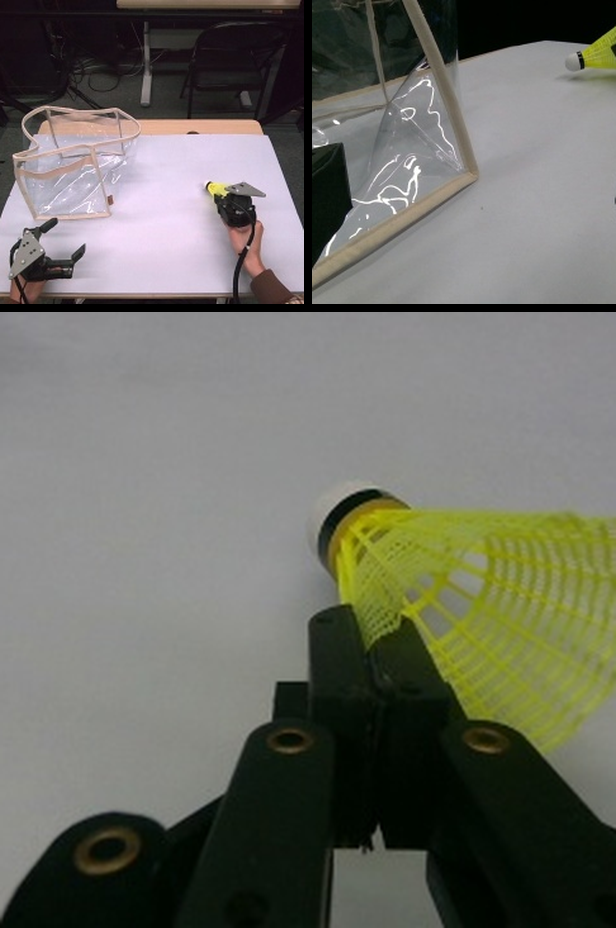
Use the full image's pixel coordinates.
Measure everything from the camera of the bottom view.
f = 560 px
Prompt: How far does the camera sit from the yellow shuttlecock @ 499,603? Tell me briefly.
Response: I'd say 15.0 cm.

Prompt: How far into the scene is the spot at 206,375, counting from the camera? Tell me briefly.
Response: It's roughly 24.5 cm from the lens.

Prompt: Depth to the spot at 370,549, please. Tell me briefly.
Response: Depth: 12.0 cm.

